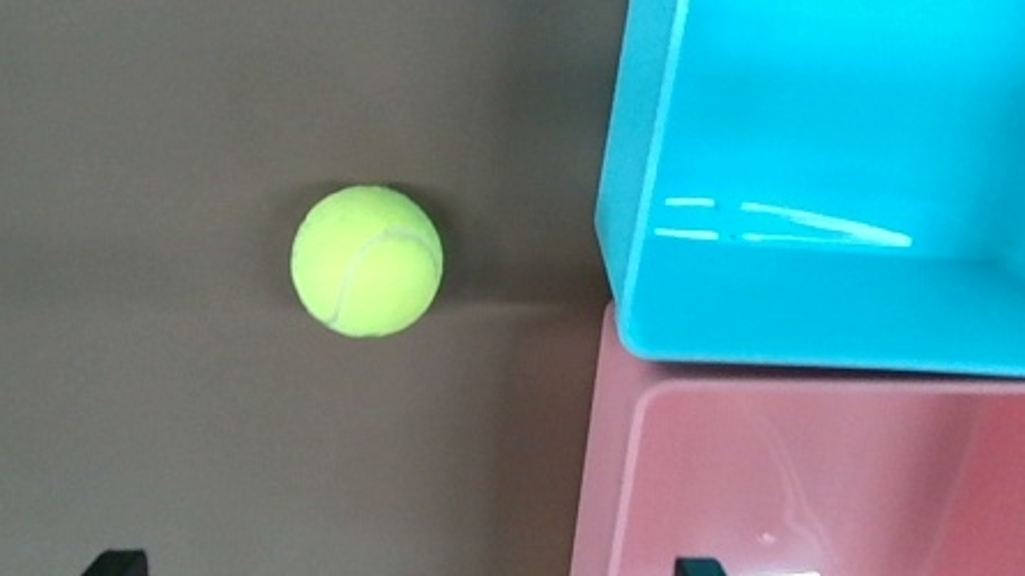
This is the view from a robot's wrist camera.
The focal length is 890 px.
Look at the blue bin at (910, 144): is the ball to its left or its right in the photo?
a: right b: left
b
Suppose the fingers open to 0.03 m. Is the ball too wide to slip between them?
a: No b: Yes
b
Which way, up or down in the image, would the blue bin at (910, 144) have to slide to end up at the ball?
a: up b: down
b
